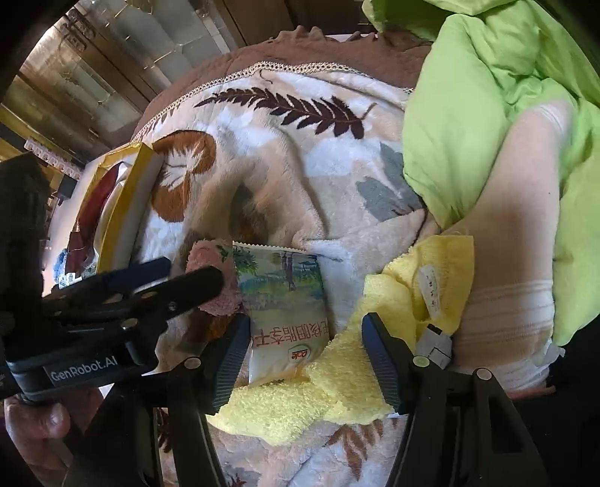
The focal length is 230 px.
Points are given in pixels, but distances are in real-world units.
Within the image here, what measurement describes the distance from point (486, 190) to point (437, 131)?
0.190ft

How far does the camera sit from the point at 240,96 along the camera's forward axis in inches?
8.99

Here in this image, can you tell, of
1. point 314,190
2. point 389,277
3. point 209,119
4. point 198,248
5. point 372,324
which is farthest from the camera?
point 209,119

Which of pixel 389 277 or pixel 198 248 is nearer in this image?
pixel 389 277

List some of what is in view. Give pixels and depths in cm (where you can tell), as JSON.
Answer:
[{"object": "yellow towel", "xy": [413, 292], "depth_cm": 12.7}, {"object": "lime green jacket", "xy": [469, 112], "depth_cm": 11.6}, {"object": "printed snack packet", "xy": [285, 296], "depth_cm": 13.5}, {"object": "beige garment", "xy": [518, 225]}]

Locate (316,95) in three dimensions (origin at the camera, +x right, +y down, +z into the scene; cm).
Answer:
(1.2, -16.7, 19.8)

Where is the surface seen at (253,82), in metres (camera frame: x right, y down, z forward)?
(-0.066, -0.223, 0.229)

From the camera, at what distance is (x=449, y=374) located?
0.067 metres

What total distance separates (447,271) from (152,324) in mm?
154

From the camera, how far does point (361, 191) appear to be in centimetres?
17.5

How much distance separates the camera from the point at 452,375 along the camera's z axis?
0.217ft

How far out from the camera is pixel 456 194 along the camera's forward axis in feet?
0.468

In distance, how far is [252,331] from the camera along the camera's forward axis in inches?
4.61

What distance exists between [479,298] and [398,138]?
147mm

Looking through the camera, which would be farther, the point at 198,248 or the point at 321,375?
the point at 198,248

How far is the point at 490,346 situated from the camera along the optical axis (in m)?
0.098

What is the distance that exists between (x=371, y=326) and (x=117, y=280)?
7.06 inches

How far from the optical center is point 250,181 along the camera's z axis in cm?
19.0
